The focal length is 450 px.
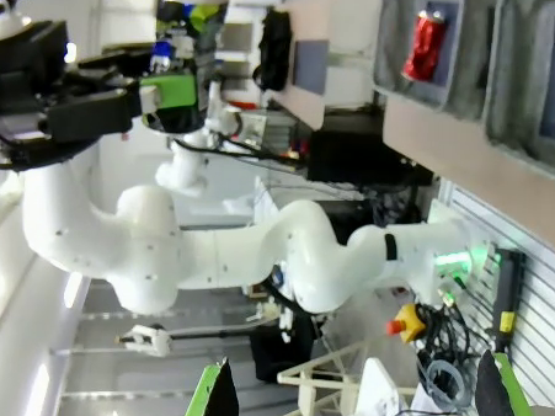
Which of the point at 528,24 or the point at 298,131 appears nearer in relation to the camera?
the point at 528,24

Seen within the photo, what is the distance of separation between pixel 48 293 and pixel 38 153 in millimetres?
3815

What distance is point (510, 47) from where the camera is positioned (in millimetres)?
513

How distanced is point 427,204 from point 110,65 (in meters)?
2.308

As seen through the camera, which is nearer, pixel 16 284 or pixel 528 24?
pixel 528 24

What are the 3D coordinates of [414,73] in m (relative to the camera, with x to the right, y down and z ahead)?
(0.246, -0.252, 0.786)

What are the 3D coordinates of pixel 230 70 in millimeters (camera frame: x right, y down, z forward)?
(-662, -1894, 6067)

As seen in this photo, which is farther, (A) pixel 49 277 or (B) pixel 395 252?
(A) pixel 49 277

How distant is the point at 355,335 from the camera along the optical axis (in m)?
3.403

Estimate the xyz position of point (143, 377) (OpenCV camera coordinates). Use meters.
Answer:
(-1.149, 1.386, 3.512)

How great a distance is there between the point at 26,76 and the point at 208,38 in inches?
5.41

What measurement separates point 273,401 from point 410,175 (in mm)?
2743

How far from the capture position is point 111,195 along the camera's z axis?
5.822 metres

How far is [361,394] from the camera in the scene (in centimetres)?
117.4

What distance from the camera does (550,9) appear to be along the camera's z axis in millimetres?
475

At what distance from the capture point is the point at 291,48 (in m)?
2.309

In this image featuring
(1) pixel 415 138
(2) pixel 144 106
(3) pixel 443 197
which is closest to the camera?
(2) pixel 144 106

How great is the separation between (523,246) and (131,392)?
11.035ft

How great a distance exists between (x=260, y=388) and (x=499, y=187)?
3.722m

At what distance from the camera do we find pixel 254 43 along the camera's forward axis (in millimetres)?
6014

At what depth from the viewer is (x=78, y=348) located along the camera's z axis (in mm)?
3706

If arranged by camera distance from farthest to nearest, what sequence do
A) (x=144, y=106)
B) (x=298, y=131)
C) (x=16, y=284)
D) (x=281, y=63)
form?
(x=16, y=284)
(x=281, y=63)
(x=298, y=131)
(x=144, y=106)

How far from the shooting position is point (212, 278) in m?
0.759
